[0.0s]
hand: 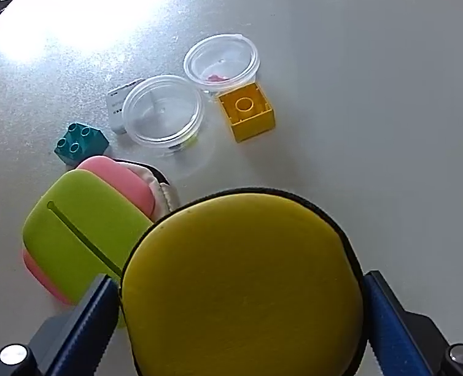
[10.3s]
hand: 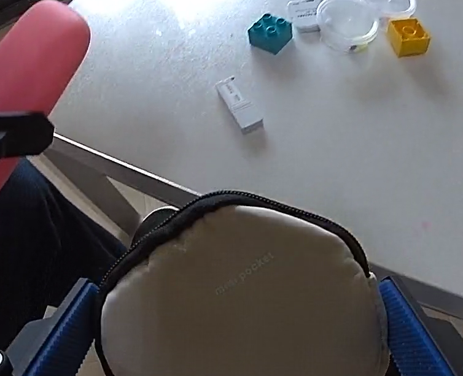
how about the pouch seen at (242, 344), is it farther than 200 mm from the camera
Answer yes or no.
No.

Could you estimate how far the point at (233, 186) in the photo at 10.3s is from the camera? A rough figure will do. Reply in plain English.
About 287 mm.

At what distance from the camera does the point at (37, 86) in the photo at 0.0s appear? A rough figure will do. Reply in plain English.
Close to 356 mm.

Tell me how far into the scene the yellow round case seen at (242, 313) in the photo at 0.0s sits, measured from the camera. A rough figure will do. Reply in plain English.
Close to 99 mm.

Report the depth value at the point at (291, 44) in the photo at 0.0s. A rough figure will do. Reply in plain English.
Depth: 317 mm.

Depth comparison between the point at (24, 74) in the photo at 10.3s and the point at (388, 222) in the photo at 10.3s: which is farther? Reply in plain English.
That's the point at (388, 222) in the photo at 10.3s.

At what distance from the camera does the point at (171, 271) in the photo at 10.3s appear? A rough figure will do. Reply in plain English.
The point at (171, 271) in the photo at 10.3s sits about 104 mm away.

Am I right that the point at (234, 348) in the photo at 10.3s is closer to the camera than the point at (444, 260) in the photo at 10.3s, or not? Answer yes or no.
Yes.

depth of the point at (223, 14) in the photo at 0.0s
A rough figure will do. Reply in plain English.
That's 353 mm.

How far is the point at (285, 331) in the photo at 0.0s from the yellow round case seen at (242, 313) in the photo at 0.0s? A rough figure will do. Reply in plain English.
Estimated: 13 mm.

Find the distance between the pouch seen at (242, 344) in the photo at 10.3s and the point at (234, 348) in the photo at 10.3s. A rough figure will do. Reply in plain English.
approx 3 mm

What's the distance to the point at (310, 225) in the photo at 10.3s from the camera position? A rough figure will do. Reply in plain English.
It's roughly 105 mm from the lens.

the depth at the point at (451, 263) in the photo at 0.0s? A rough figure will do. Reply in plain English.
208 mm.

